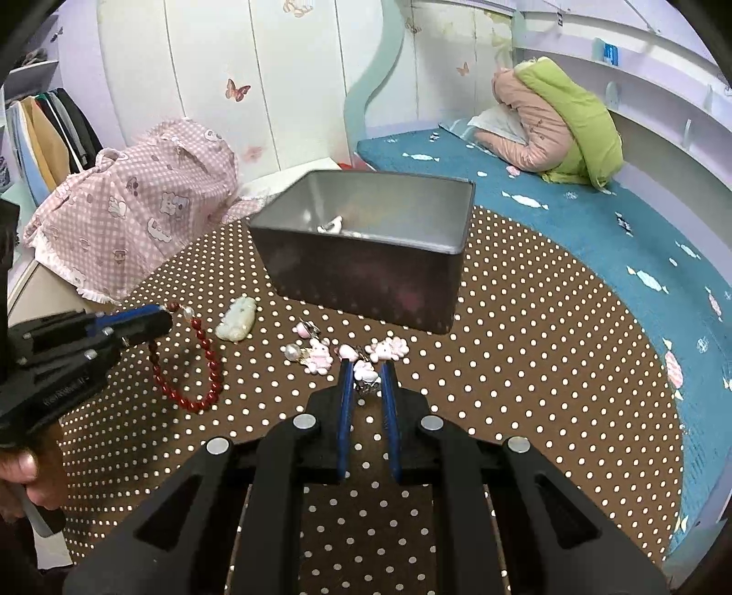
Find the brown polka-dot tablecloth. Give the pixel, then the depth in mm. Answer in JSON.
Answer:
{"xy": [525, 343], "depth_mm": 168}

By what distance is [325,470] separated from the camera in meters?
0.066

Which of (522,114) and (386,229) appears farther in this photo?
(522,114)

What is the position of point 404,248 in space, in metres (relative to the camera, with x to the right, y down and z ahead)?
(0.020, -0.026, 0.143)

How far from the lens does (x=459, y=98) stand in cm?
128.4

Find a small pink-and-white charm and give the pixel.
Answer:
(366,372)

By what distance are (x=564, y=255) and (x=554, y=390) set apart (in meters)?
0.145

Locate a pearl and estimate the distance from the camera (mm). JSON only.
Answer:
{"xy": [291, 352], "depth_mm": 177}

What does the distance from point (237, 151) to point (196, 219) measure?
54.6 centimetres

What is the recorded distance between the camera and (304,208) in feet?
0.779

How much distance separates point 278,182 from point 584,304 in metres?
1.294

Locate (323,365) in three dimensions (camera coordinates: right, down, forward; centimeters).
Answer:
(-2.7, 4.2, 17.2)

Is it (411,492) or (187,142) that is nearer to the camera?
(411,492)

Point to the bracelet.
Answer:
(201, 366)

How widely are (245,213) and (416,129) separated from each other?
1033 mm

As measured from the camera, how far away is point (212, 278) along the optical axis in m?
0.257

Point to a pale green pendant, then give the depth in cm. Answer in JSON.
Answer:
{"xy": [235, 320], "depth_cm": 20.1}

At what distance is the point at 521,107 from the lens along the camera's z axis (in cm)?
85.6

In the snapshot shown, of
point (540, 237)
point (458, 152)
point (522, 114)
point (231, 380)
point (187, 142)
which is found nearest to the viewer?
point (231, 380)

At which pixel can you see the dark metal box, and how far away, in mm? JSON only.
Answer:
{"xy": [366, 274], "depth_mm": 169}

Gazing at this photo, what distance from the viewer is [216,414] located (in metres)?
0.157

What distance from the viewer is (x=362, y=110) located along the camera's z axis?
1.216 metres

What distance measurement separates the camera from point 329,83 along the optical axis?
108.3 centimetres
